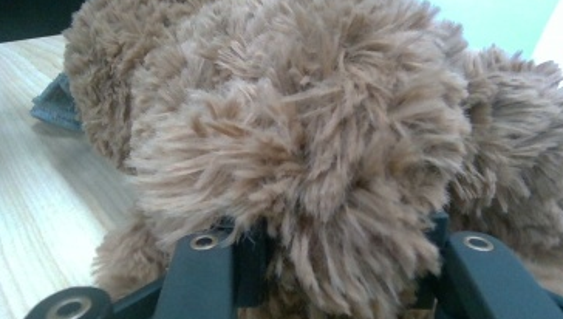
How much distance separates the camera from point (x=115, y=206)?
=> 20.2 centimetres
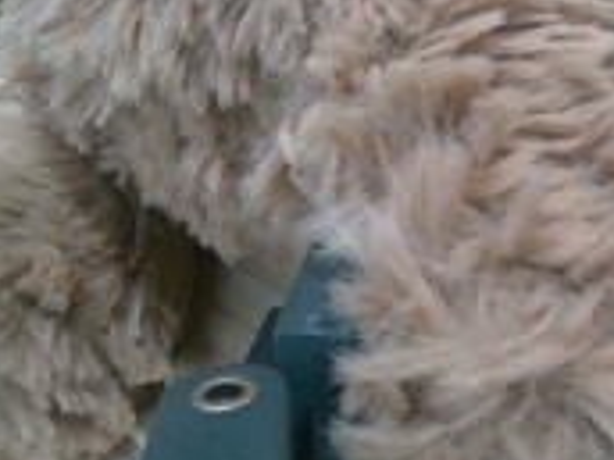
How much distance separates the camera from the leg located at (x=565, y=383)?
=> 6.1 centimetres
